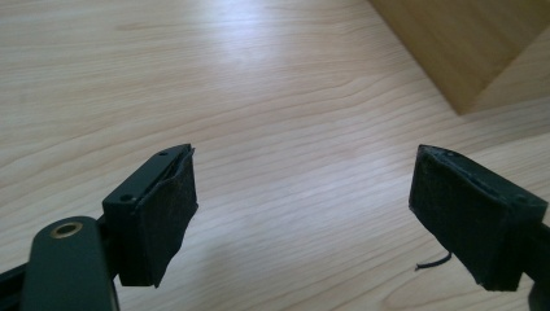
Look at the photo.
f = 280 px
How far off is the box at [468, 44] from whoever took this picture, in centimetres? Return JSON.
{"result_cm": 16.9}
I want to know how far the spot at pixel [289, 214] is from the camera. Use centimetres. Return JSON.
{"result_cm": 14.2}
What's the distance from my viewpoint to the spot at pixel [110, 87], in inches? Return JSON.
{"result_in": 6.9}
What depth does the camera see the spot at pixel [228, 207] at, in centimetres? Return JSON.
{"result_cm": 14.2}
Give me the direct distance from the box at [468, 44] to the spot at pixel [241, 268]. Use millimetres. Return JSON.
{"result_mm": 183}
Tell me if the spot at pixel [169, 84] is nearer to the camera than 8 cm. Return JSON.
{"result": false}
